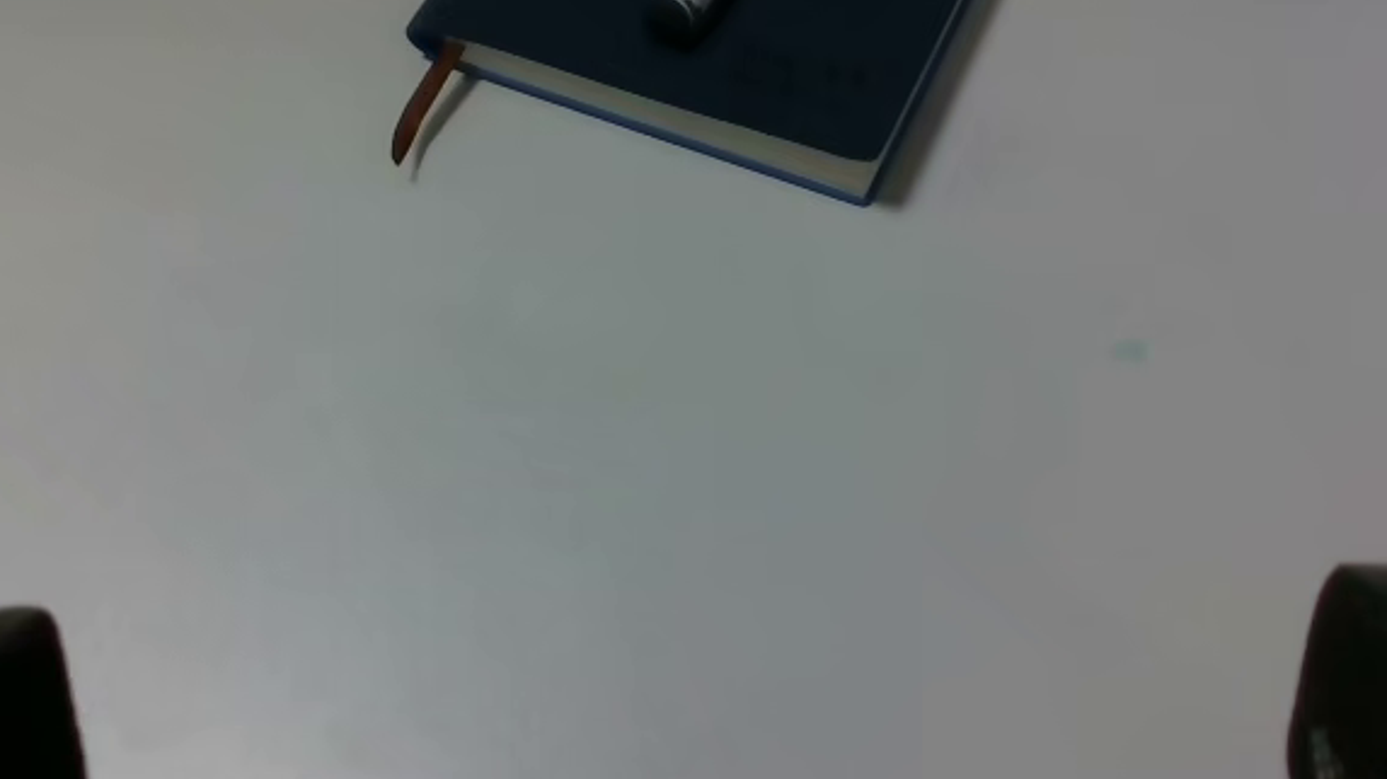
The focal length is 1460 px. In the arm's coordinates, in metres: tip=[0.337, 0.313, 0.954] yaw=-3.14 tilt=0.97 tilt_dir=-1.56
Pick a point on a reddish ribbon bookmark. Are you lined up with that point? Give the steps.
Reddish ribbon bookmark: pixel (422, 105)
Going straight down, the gripper lands: below the picture
Gap right in the picture ≈ -0.064 m
Gap up in the picture ≈ 0.249 m
Picture right, in the arm's axes = (cos(yaw), sin(yaw)) = (cos(-3.14), sin(-3.14)) = (-1.000, -0.002)
Picture up, in the arm's axes = (-sin(yaw), cos(yaw)) = (0.002, -1.000)
Move = gap right * picture right + gap up * picture up = -0.064 * (-1.000, -0.002) + 0.249 * (0.002, -1.000) = (0.064, -0.249) m
Goal = tip + move = (0.337, 0.313) + (0.064, -0.249) = (0.401, 0.064) m
Length of the move = sqrt(0.064^2 + (-0.249)^2) = 0.257 m
Lined up (within 0.02 m)? 0.257 >= 0.02, so no
